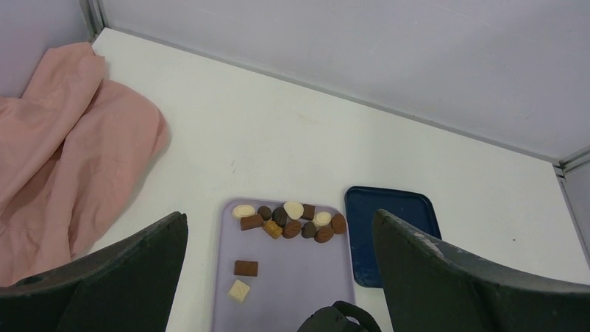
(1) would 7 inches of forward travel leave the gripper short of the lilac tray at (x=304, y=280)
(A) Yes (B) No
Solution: (B)
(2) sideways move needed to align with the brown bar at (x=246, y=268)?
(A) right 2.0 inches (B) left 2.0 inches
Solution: (B)
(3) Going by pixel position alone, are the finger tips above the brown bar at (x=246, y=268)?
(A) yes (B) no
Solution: (A)
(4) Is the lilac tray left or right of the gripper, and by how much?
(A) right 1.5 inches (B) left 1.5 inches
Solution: (A)
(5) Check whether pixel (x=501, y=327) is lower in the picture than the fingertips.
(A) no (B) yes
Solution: (B)
